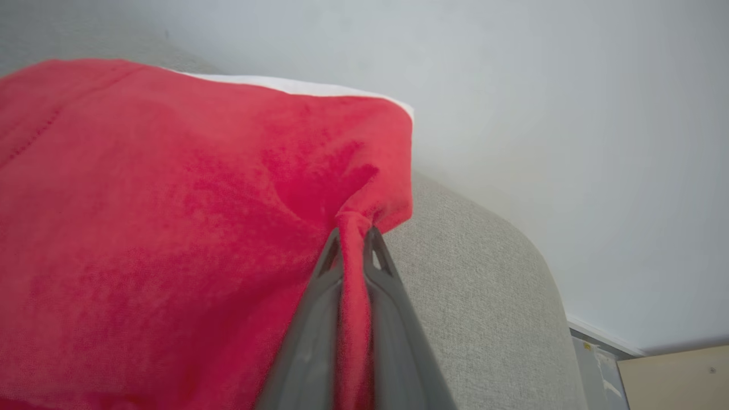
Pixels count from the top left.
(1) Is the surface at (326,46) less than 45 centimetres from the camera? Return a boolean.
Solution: True
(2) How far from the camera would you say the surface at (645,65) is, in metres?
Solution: 0.270 metres.
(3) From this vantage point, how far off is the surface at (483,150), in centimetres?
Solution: 37.3 centimetres.
